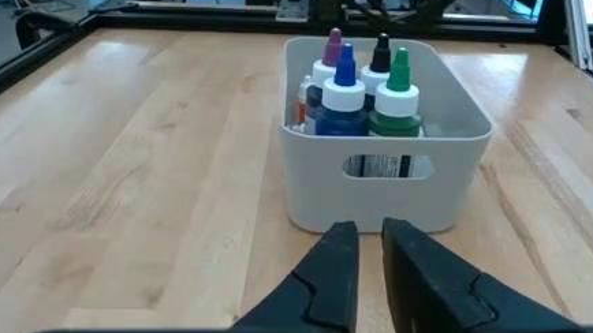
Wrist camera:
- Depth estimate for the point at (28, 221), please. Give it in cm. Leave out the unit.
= 31.8
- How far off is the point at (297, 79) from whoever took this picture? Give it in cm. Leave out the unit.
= 41.3
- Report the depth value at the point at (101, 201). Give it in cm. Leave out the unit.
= 33.8
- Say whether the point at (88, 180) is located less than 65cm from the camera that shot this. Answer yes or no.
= yes
